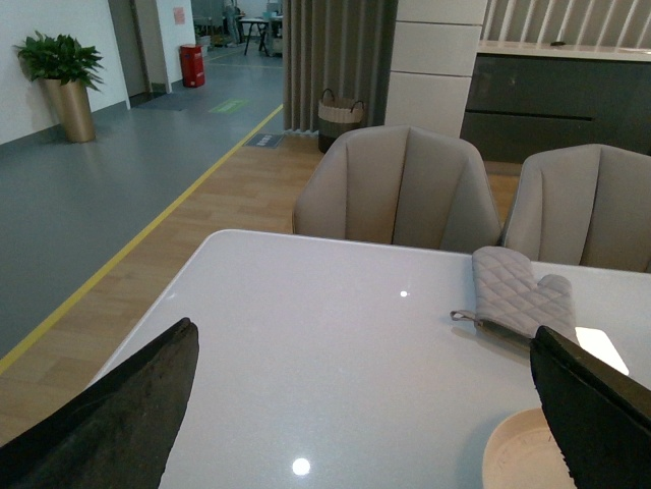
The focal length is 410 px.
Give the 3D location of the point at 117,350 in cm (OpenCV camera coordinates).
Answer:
(-28.9, 14.1, 56.4)

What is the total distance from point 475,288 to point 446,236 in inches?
10.02

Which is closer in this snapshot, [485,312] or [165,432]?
[165,432]

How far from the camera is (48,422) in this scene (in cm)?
6.4

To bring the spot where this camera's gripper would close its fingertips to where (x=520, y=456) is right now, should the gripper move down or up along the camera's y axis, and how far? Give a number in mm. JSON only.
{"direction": "down", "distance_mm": 198}

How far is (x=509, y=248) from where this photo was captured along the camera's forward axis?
0.832 metres

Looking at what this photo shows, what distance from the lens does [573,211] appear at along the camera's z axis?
0.850 meters

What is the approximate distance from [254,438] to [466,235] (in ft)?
2.012

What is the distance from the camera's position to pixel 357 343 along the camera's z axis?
1.910 ft

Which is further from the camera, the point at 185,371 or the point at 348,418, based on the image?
the point at 348,418

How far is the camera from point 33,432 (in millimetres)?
63

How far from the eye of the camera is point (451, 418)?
476 mm

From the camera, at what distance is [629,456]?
72 mm

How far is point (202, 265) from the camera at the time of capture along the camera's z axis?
29.60 inches

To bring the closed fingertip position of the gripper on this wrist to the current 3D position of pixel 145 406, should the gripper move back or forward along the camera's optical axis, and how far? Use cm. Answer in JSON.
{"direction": "back", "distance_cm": 2.7}

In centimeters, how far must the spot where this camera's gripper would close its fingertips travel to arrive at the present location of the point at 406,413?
42.6

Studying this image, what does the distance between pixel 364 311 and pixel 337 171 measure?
13.41 inches

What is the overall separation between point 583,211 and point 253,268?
69.3 cm

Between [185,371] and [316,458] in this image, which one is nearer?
[185,371]

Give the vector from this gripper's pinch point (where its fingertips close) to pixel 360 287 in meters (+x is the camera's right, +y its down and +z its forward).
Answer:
(0.053, 0.044, 0.600)

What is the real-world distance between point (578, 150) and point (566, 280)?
326 mm

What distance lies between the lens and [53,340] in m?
1.514

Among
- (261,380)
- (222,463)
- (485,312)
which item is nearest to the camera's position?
(222,463)

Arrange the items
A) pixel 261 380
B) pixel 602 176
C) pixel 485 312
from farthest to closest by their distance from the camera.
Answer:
pixel 602 176 → pixel 485 312 → pixel 261 380

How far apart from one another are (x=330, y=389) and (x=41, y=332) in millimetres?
1507

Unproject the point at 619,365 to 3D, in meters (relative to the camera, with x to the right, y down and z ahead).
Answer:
(0.406, 0.158, 0.552)

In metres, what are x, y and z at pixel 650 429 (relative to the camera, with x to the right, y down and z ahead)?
(0.055, 0.030, 0.068)
